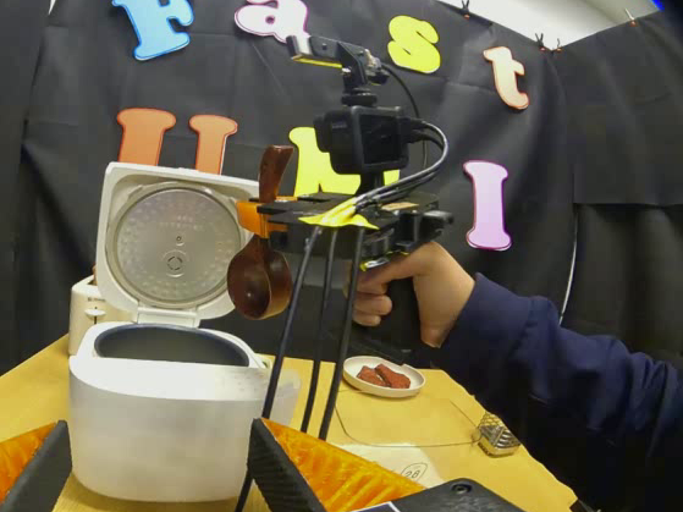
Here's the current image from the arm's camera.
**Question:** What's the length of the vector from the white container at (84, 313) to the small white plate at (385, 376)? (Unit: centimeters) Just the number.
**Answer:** 63.9

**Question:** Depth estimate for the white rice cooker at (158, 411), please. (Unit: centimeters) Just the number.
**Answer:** 26.0

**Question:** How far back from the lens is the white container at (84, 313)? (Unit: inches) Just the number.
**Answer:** 21.7

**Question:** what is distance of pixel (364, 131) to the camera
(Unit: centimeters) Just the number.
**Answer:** 31.1

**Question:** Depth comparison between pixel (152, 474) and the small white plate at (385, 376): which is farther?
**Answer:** small white plate at (385, 376)

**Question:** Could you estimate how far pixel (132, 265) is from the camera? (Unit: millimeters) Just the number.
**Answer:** 479

